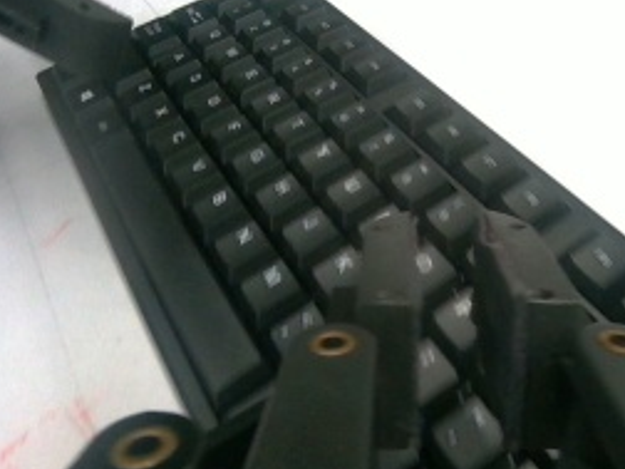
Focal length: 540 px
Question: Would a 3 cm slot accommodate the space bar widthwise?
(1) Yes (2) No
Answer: (1)

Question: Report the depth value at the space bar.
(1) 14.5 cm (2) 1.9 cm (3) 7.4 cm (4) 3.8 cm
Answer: (1)

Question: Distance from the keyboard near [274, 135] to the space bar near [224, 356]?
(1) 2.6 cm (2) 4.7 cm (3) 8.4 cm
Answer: (3)

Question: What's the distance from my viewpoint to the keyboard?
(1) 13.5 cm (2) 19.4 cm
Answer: (2)

